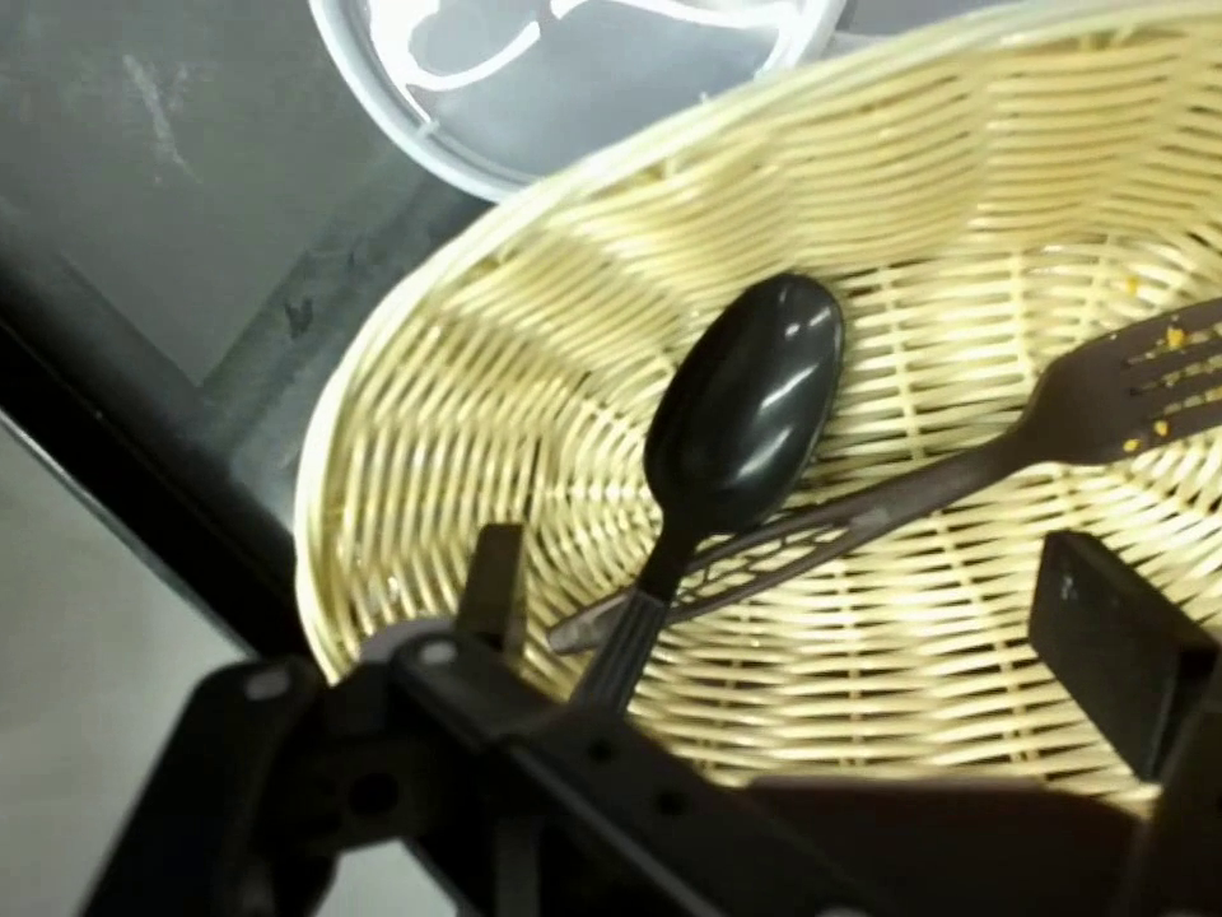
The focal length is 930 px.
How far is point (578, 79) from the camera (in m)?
0.199
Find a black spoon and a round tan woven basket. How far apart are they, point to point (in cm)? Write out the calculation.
Black spoon: at (744, 409), depth ≈ 20.0 cm
Round tan woven basket: at (1066, 167), depth ≈ 15.9 cm
Difference in the image plane ≈ 6.2 cm
Depth difference = 20.0 − 15.9 = 4.1 cm
Distance = √(difference in the image plane² + depth difference²) = √(6.2² + 4.1²) = 7.4 cm
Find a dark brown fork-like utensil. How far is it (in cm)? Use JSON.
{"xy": [1134, 392], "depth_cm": 18.6}
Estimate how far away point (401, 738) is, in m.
0.110
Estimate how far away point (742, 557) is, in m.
0.220
